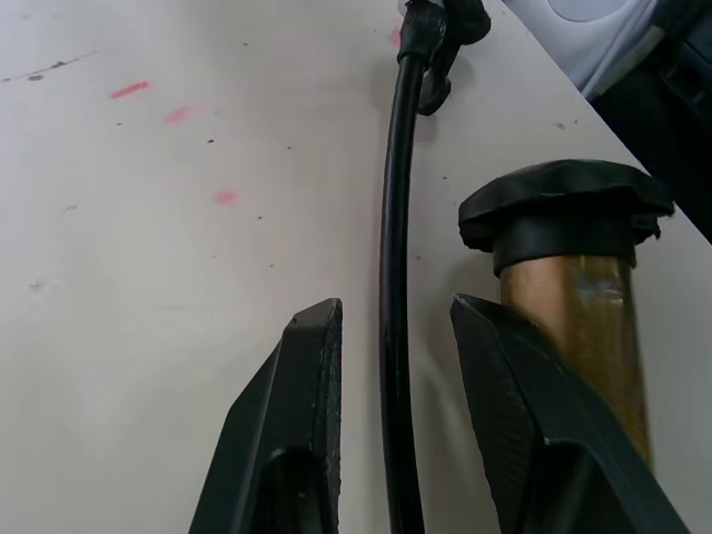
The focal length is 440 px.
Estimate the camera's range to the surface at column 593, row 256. 8.9cm.
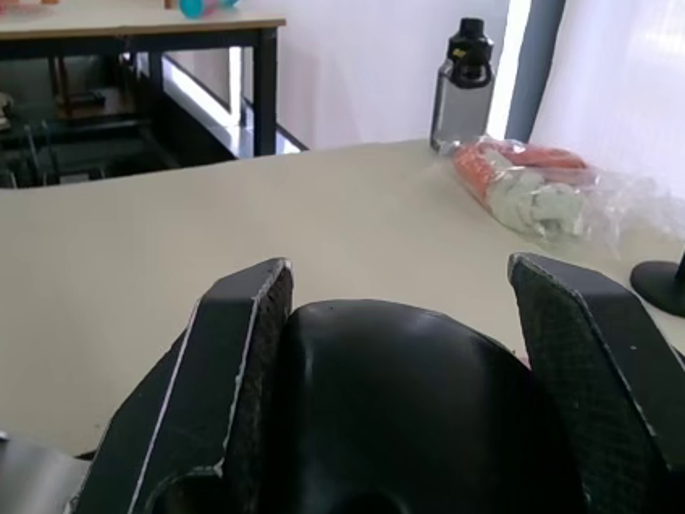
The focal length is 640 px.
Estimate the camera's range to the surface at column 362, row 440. 6.9cm.
